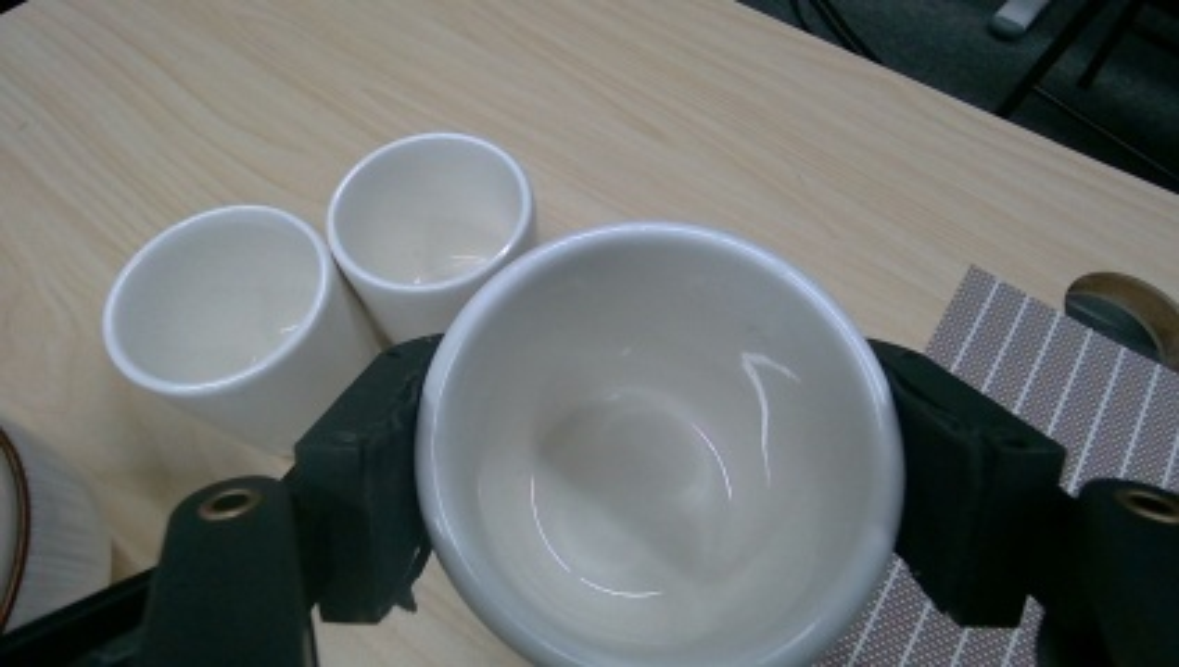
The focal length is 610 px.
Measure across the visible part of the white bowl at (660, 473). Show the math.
Actual span ≈ 6.3 cm
Edge pixels: (418, 443), (899, 443)
Span in pixels = 899 - 418 = 481 px
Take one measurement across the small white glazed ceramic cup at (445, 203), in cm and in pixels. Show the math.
Actual span ≈ 6.3 cm
Edge pixels: (356, 290), (499, 151)
Span in pixels = sqrt((499 - 356)^2 + (290 - 151)^2) = 199 px
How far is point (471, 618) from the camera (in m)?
0.191
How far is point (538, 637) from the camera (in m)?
0.069
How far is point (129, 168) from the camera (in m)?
0.280
